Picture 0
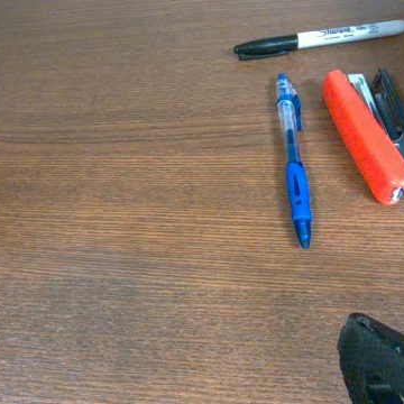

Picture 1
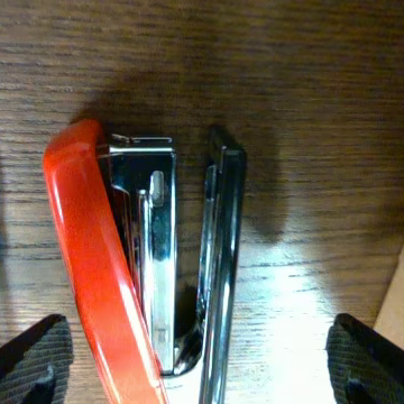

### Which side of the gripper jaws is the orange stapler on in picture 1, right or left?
left

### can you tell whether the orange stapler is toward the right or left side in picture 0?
right

